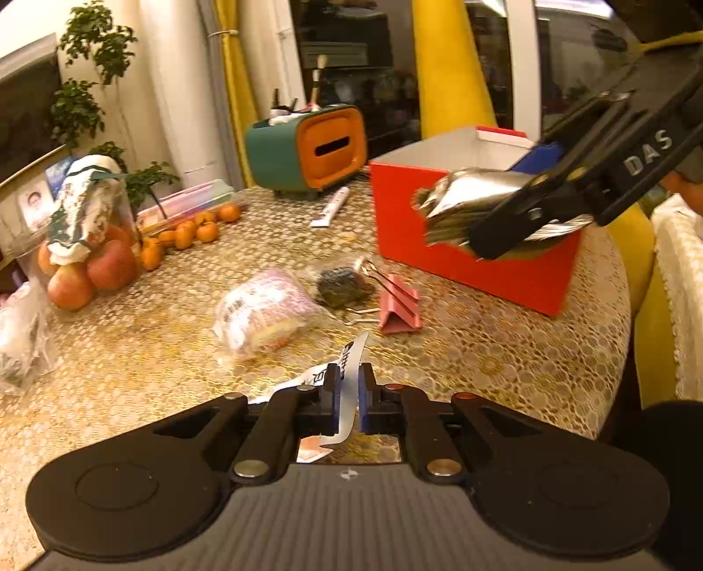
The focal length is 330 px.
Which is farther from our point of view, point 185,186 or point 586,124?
point 185,186

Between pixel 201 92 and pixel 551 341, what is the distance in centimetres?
174.6

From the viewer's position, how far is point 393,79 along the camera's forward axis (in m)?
2.158

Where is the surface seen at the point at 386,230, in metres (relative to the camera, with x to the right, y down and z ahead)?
(0.041, -0.066, 0.345)

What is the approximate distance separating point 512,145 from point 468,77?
0.823ft

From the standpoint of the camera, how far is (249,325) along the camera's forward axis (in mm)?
251

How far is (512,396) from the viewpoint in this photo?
0.204m

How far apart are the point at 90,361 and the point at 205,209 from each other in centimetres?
33.0

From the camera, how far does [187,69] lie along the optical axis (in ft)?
3.949

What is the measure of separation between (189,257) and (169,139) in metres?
1.416

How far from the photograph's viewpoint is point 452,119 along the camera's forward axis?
603mm

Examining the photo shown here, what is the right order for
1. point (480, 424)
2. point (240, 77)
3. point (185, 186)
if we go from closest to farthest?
point (480, 424) → point (240, 77) → point (185, 186)

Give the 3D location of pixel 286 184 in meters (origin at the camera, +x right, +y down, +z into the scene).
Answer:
(-0.106, -0.185, 0.539)

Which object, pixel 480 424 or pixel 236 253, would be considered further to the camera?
pixel 236 253

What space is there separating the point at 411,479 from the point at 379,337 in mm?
216

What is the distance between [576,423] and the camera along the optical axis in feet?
0.568

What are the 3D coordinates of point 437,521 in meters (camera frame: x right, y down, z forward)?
(0.015, 0.039, 0.044)

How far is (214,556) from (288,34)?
178.9cm

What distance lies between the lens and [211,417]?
0.084m

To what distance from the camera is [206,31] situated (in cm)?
114.8

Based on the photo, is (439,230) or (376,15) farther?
(376,15)

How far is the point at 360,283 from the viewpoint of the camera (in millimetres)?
306

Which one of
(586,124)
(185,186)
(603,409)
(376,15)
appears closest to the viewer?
(586,124)
